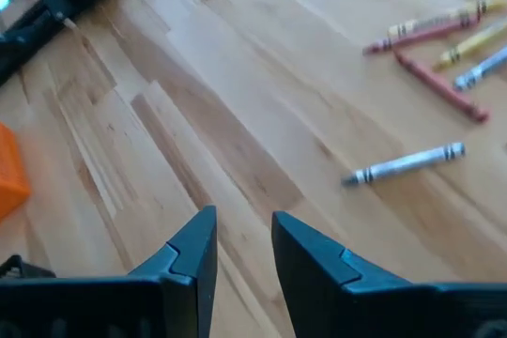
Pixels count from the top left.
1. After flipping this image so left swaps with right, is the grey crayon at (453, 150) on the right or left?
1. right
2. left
2
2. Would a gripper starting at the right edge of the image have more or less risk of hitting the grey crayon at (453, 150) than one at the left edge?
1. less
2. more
2
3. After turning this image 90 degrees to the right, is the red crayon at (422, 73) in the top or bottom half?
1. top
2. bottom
2
